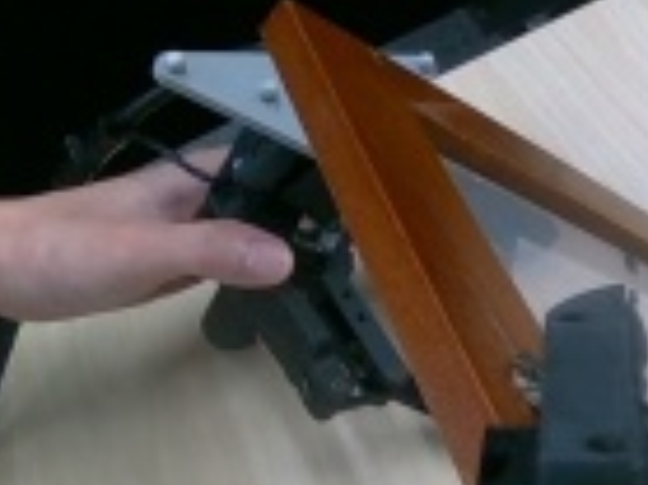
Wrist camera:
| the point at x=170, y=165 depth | 0.404 m. |
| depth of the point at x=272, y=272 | 0.357 m. |
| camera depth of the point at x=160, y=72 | 0.324 m. |
